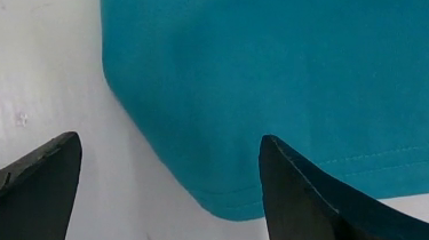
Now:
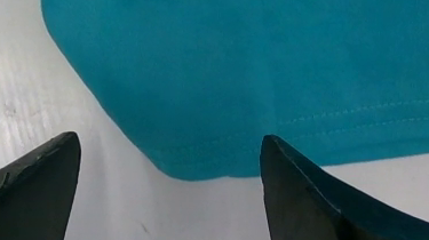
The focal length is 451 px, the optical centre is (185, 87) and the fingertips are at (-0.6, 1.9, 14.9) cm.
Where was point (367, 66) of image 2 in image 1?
[394, 112]
